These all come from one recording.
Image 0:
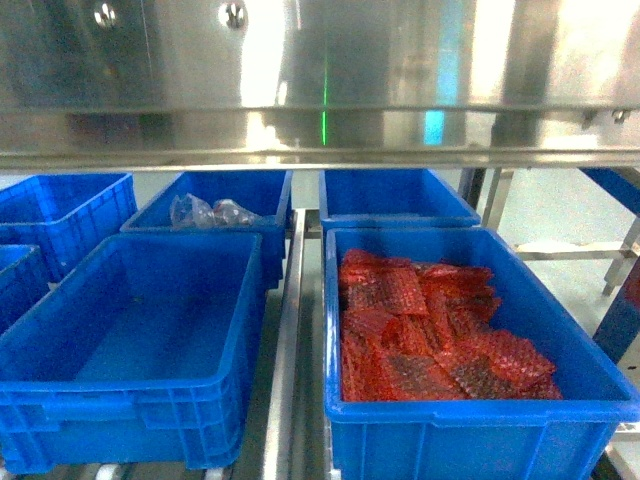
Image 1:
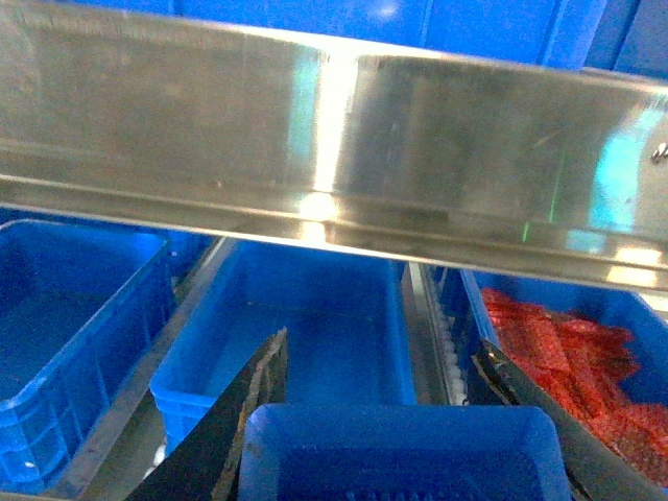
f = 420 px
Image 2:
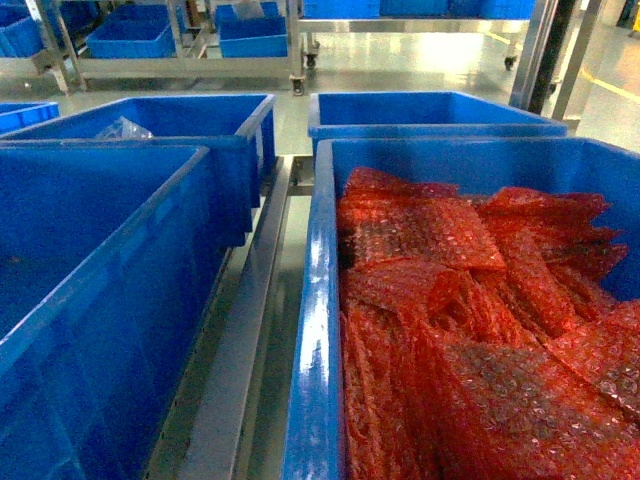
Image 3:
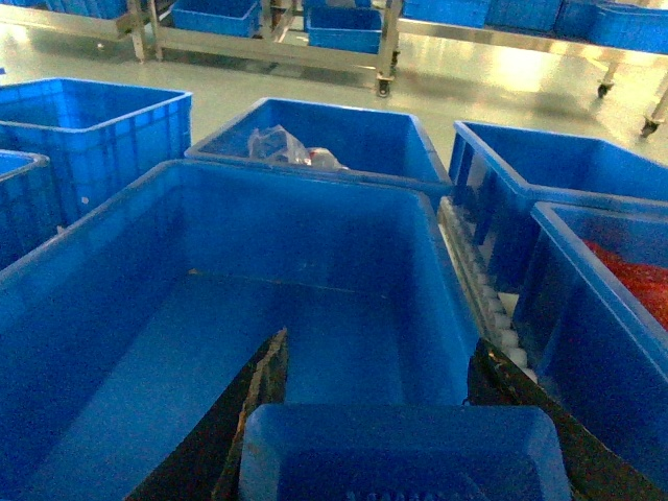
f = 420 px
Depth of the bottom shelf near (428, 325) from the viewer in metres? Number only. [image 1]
0.846
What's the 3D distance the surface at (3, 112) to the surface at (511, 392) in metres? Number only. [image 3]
1.058
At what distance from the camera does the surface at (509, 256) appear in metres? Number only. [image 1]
0.229
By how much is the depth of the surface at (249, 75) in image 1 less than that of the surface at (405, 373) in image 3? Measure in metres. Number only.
0.265
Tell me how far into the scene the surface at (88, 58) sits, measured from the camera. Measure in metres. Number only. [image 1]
0.176
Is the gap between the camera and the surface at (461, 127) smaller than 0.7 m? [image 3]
no
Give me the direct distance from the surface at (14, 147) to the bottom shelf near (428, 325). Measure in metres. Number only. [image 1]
0.748
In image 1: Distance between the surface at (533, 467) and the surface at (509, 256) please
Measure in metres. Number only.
0.179
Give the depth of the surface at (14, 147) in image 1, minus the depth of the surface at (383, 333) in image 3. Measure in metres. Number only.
-0.317
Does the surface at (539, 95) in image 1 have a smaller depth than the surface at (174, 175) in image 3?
yes
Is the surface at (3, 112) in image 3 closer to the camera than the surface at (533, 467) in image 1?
no
